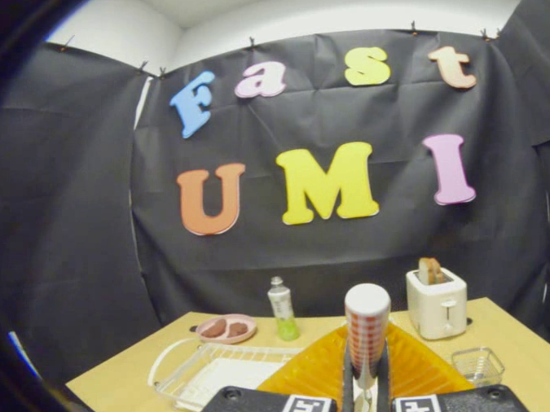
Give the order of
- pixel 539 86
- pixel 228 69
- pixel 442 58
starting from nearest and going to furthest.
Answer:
pixel 539 86 < pixel 442 58 < pixel 228 69

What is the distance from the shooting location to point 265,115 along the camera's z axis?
99.5 cm

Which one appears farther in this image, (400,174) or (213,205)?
(213,205)

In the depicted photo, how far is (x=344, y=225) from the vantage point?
87.7cm

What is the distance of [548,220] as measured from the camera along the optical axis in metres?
0.59

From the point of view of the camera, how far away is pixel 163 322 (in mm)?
1045

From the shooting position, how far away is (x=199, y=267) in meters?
1.01

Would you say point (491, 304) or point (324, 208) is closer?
point (491, 304)

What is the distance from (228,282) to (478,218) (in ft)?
3.25

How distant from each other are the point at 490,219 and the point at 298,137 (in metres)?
0.82

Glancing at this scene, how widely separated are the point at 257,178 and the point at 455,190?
73.0 centimetres

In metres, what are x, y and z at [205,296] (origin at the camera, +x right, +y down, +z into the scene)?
(-0.311, 0.403, 0.994)

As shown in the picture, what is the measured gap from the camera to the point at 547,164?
1.889 feet

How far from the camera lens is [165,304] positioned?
1044 millimetres

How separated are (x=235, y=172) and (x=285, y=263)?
43.2 cm

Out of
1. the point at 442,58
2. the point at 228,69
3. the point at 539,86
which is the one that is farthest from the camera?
the point at 228,69

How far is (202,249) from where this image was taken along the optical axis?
1010mm

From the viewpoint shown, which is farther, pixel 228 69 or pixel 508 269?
pixel 228 69

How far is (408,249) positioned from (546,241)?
2.011 feet

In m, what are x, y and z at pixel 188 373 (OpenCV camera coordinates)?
(-0.265, 0.439, 0.489)

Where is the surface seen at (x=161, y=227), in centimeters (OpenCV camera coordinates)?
(-51.2, 9.3, 107.3)

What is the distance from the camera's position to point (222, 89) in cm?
107.1

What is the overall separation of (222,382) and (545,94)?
144.5 cm
